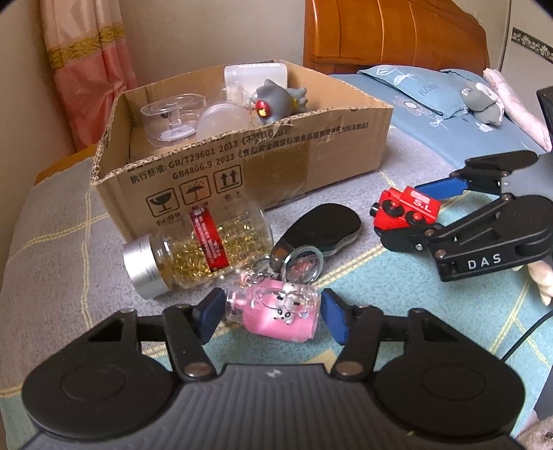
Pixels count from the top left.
Input: If a loop walks image rows from top to bottom, which of the pink bottle charm or the black oval fob does it hit first?
Output: The black oval fob
Input: Suppose the gripper picks items starting from the bottom of the frame and working up. Which of the black oval fob or the pink bottle charm does it pick first?
Output: The pink bottle charm
